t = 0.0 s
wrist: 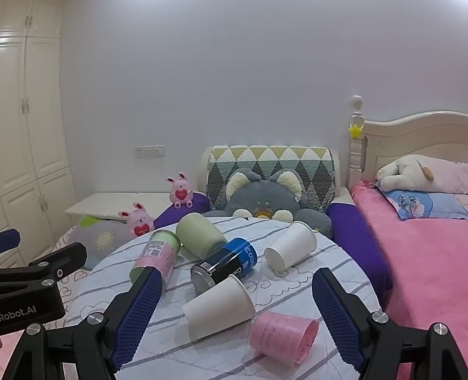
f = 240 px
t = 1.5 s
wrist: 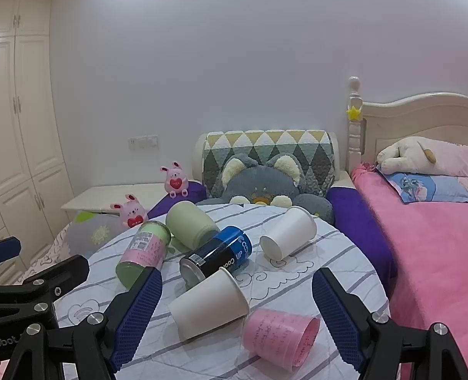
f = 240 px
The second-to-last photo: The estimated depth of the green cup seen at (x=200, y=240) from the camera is 0.433 meters.
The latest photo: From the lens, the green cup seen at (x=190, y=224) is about 0.409 meters away.
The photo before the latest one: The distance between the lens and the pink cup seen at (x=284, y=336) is 0.216 meters.
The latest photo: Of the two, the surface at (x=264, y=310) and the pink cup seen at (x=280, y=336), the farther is the surface at (x=264, y=310).
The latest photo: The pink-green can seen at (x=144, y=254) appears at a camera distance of 0.334 meters.
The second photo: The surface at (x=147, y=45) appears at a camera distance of 1.172 meters.
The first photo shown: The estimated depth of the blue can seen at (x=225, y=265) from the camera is 0.354 meters.
